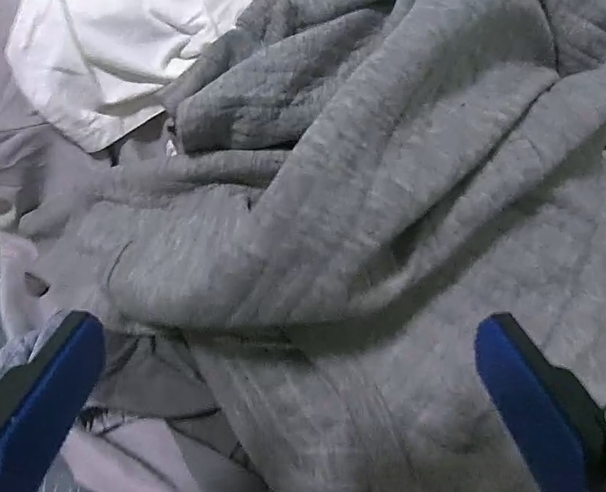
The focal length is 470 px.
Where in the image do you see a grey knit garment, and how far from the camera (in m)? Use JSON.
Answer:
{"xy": [370, 149], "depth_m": 0.167}

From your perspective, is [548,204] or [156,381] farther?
[156,381]

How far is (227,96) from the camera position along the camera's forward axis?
0.742ft

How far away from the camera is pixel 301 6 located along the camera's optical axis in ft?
0.78

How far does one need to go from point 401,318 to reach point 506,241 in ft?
0.21

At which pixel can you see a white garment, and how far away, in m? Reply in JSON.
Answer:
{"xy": [157, 20], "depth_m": 0.261}

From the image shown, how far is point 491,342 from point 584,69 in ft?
0.58

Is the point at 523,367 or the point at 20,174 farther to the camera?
the point at 20,174

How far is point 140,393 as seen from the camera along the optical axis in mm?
247

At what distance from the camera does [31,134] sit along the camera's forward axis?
10.55 inches

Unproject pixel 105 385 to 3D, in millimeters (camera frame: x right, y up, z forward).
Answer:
(-112, -83, 246)

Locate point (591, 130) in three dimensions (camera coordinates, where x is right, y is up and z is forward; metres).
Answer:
(0.135, 0.049, 0.184)

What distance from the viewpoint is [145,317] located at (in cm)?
23.9

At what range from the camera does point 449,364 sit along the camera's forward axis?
0.22 m

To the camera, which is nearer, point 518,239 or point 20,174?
point 518,239

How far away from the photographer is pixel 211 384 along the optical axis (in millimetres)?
250

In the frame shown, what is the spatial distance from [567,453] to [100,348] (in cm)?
9.7

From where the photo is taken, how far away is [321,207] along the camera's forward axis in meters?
0.17

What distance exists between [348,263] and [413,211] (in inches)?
1.23
